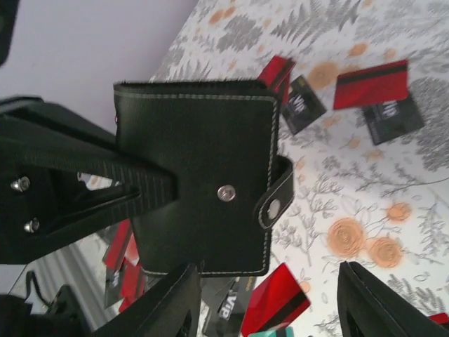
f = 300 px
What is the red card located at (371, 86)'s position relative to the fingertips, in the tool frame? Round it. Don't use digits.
right: eleven centimetres; up: one centimetre; forward: twenty-nine centimetres
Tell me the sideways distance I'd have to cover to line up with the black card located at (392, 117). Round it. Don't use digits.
right: thirteen centimetres
